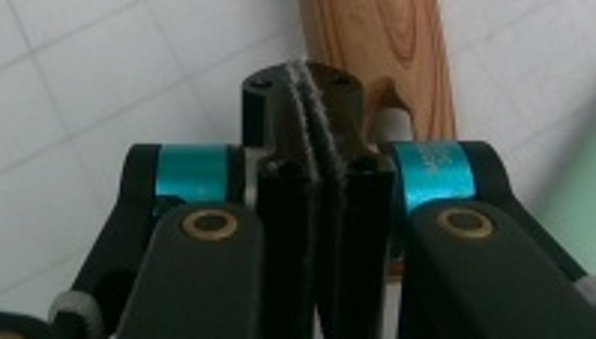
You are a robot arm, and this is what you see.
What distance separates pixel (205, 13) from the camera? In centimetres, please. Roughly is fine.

12 cm from the camera.

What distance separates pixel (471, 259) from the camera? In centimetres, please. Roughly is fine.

7 cm from the camera.

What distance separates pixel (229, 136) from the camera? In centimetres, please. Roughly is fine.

11 cm from the camera.

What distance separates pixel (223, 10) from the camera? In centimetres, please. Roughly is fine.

12 cm from the camera.

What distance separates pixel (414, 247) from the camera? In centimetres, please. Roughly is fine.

7 cm from the camera.

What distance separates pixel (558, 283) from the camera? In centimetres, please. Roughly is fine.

6 cm from the camera.

